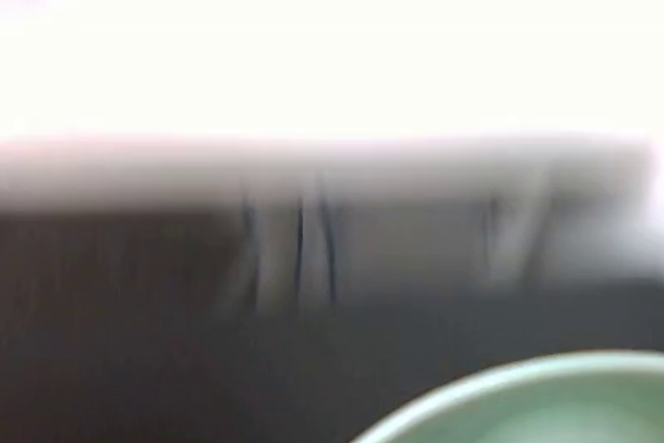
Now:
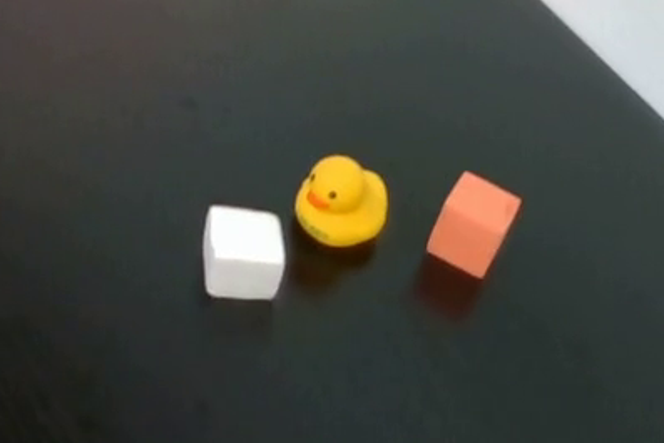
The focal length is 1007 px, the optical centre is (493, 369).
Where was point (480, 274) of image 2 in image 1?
out of view
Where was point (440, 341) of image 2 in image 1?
out of view
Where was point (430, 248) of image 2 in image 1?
out of view
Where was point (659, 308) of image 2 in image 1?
out of view
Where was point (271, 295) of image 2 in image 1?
out of view
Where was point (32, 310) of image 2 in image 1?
out of view
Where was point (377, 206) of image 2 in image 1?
out of view
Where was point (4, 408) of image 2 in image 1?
out of view
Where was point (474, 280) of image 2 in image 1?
out of view
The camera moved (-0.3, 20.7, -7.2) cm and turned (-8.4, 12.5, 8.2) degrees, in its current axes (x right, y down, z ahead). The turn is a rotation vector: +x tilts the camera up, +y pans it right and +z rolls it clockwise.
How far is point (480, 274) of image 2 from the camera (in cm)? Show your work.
Match in image 1: out of view, so can't triangulate
Estimated depth ≈ 52.9 cm
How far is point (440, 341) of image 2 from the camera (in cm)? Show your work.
Match in image 1: out of view, so can't triangulate
Estimated depth ≈ 49.2 cm
